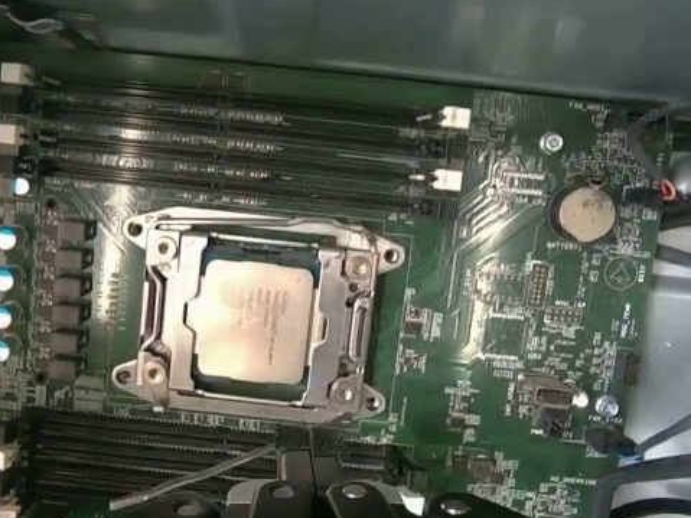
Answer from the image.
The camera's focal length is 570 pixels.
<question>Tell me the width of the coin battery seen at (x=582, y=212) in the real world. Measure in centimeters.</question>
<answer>2.3 centimeters</answer>
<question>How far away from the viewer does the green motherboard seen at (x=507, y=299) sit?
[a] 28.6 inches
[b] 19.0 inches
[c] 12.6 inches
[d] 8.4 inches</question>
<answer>[d] 8.4 inches</answer>
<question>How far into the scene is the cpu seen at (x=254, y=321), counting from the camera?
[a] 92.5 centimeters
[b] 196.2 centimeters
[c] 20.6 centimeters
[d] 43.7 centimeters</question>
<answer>[c] 20.6 centimeters</answer>
